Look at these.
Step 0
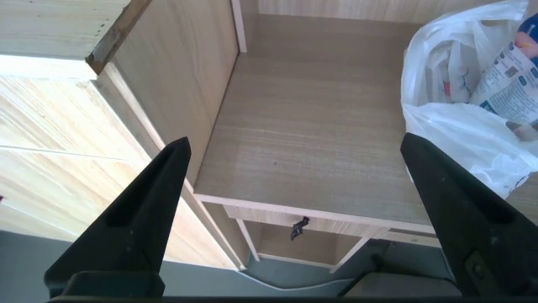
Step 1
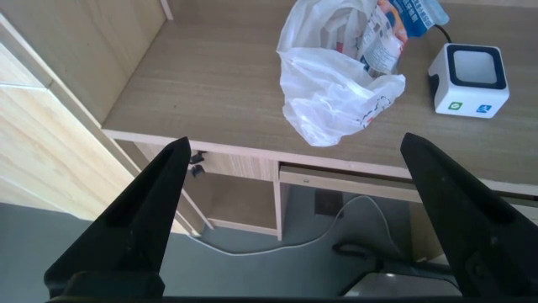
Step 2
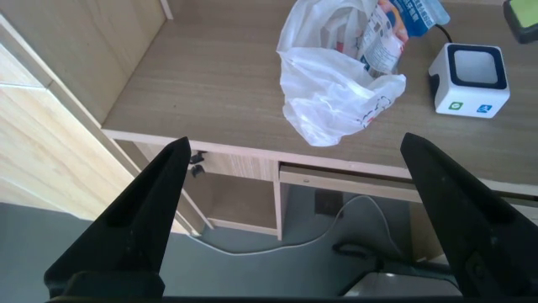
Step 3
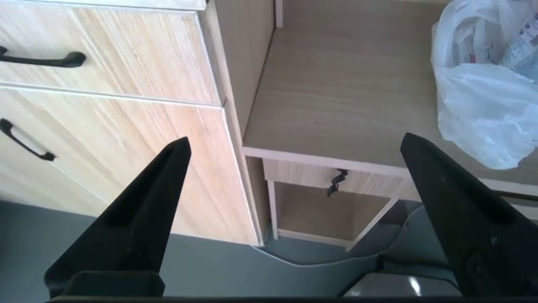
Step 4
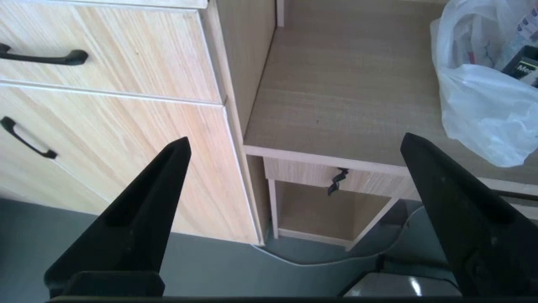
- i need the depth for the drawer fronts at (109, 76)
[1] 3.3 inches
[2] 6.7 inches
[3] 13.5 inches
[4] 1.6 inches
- [3]
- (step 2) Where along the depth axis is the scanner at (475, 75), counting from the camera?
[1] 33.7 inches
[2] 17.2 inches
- [2]
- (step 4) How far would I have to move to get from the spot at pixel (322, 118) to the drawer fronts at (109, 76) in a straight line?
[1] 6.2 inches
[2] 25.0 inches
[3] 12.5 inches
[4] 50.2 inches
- [3]
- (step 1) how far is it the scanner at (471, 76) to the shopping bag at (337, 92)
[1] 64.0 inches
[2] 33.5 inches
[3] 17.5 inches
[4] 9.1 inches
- [4]
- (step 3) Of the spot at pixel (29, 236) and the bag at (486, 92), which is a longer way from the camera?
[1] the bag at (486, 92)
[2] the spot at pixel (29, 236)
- [2]
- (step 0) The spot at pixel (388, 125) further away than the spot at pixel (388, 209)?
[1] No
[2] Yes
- [2]
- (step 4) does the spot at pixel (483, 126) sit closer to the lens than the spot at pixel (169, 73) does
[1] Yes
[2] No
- [2]
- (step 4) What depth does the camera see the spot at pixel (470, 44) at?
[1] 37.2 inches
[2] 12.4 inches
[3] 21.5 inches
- [3]
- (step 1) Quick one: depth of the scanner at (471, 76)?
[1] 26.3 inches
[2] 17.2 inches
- [2]
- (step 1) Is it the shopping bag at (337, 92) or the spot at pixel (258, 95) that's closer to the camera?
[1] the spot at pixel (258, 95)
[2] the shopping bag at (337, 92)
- [2]
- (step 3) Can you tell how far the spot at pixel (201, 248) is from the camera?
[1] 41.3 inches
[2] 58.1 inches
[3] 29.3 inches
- [1]
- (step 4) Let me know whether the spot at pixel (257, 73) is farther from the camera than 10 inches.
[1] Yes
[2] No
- [1]
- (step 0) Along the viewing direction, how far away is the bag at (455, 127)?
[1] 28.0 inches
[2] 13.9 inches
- [2]
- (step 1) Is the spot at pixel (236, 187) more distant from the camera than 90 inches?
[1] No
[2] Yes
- [1]
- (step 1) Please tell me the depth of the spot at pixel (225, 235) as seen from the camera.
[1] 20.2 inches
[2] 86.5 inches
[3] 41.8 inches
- [3]
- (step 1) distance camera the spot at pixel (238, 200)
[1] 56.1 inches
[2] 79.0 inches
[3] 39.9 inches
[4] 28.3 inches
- [3]
